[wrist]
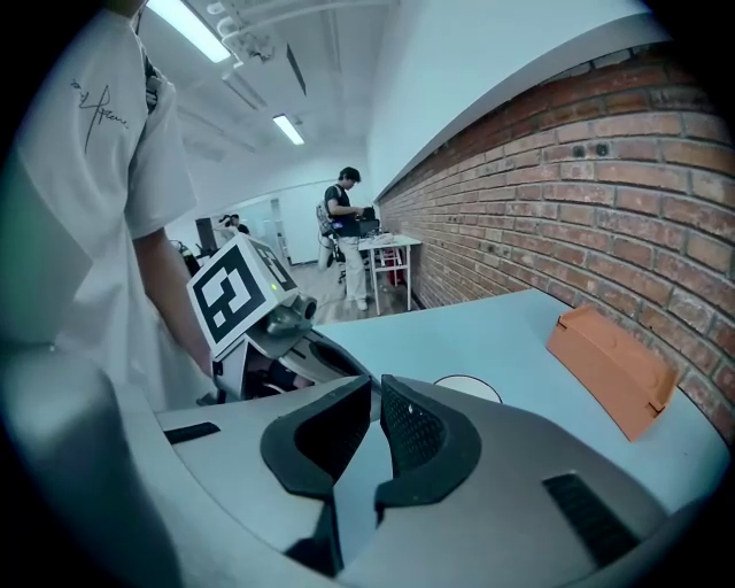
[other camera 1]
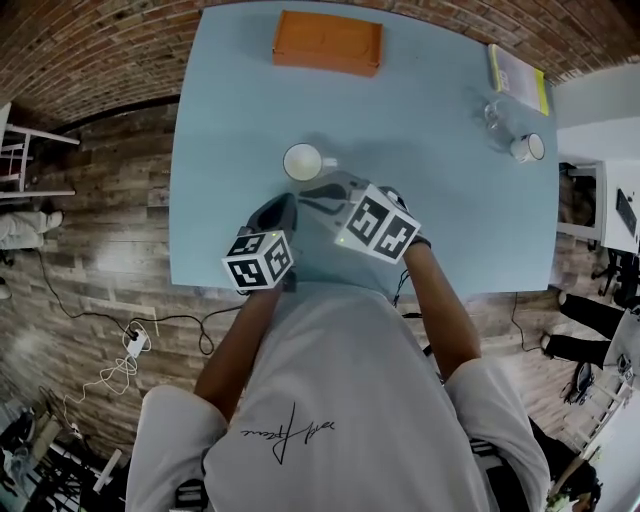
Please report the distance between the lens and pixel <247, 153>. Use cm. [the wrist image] approximately 274.1 centimetres
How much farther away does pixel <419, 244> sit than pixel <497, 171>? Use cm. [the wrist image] approximately 107.4 centimetres
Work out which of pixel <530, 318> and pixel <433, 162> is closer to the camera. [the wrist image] pixel <530, 318>
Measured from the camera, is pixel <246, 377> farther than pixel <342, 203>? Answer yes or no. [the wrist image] no
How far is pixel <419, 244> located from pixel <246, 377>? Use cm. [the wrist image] approximately 167.1 centimetres
